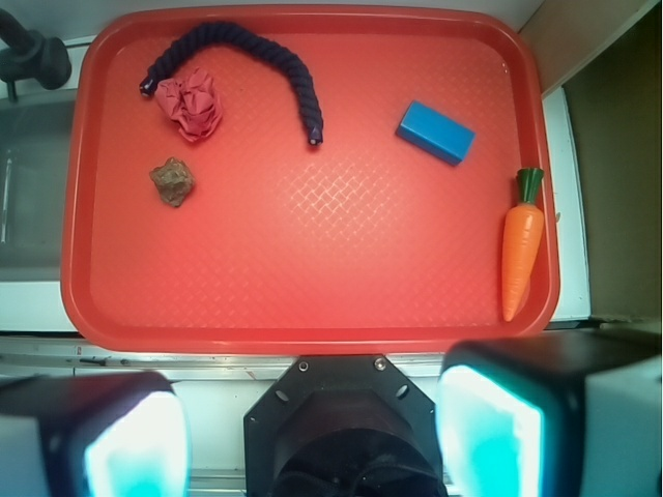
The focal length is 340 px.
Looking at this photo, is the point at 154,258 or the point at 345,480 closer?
the point at 345,480

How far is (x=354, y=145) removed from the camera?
0.28 meters

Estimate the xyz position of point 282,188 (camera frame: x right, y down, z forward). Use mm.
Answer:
(-27, -53, 280)

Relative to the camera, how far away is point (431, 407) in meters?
0.25

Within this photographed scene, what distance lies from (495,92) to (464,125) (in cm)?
4.4

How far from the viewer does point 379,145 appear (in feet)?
0.93

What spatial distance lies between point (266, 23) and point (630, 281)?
1.191 feet

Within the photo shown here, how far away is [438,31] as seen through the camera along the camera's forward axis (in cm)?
28.7

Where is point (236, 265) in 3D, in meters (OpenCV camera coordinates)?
(-0.063, 0.010, 0.275)

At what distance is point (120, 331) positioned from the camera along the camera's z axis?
264 mm

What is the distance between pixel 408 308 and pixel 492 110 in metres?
0.19

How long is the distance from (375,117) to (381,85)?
1.17 inches

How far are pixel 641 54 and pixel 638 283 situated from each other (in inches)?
6.67

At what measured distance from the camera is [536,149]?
0.27 m

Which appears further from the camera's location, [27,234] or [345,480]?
[27,234]

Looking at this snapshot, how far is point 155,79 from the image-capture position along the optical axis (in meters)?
0.28

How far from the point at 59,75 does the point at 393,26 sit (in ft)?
0.97

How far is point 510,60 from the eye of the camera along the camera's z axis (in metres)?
0.29

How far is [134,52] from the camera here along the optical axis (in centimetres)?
28.6

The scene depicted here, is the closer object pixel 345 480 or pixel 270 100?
pixel 345 480

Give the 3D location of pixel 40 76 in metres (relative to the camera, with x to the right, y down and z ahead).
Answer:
(-0.241, -0.156, 0.273)
